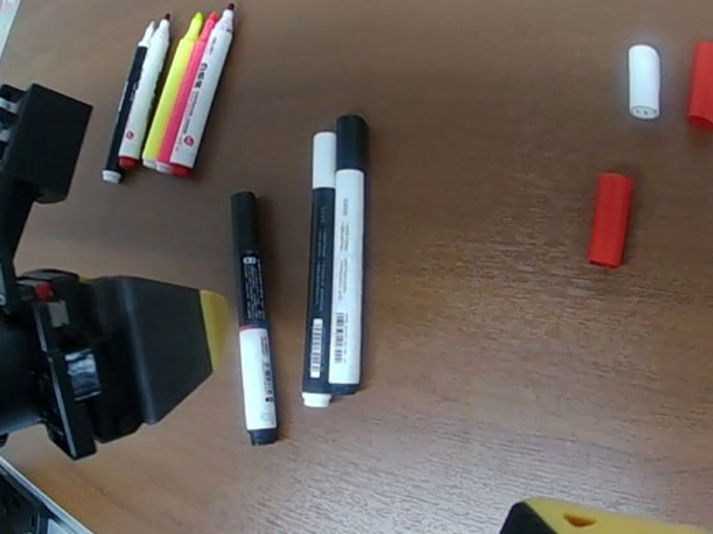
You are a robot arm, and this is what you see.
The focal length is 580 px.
Query: In a NumPy image array indexed as img[row, col] with row 0 at the top, is the row index of the red cap seen at (613, 187) larger than that of the white cap seen at (644, 63)?
Result: Yes.
Query: With a left-right mirroring error, which side of the gripper would the red cap seen at (613, 187) show up on in the camera image, left or right?
Result: Left.
Query: Which edge of the white cap seen at (644, 63), left or right as the camera sees it, should a person grab to hold it at the end nearest the gripper?
Result: Left.
Query: With pixel x increasing to the right, is the white cap seen at (644, 63)'s x-coordinate minus the image centre's x negative or positive?
Result: Positive.
Query: With y growing downward, would a filter keeping objects whose y is greater than the y of the white cap seen at (644, 63) keep the red cap seen at (613, 187)?
Result: Yes.
